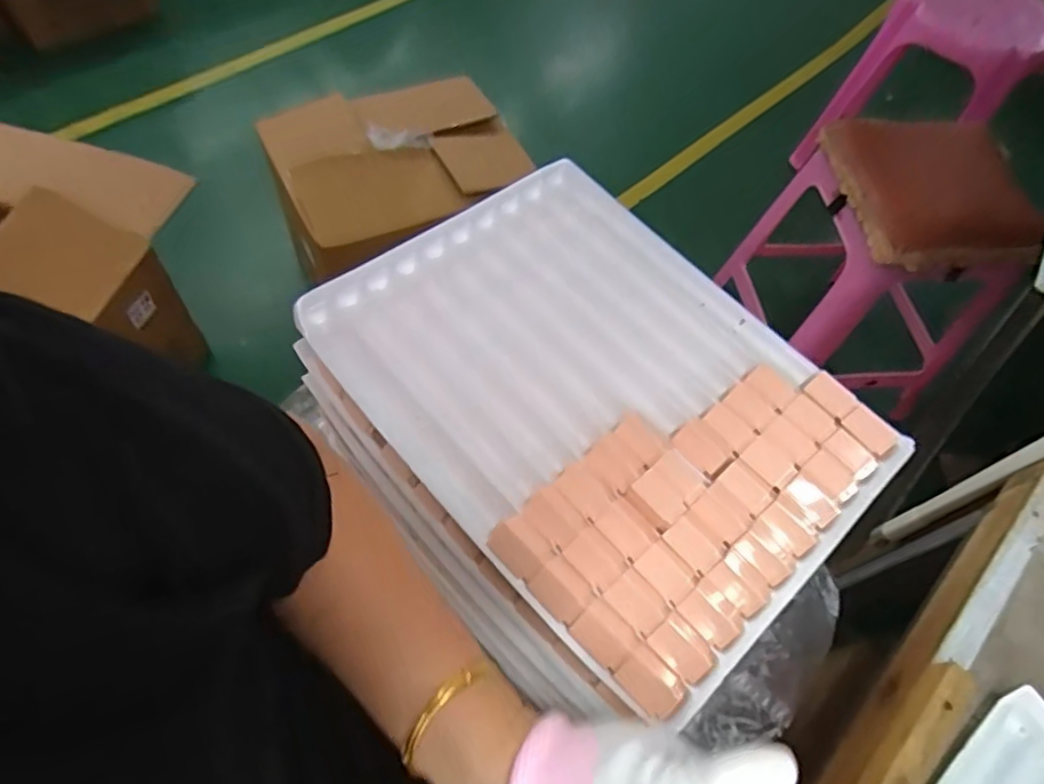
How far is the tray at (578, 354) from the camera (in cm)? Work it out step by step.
Opposite edges: (314, 287), (751, 650)
Physical size: about 43.4 cm
Size in pixels = sqrt((751 - 314)^2 + (650 - 287)^2) = 568 px
Focal length: about 650 px
Distance from the camera = focal length * physical size / size in pixels = 650 * 43.4 / 568 = 49.7 cm
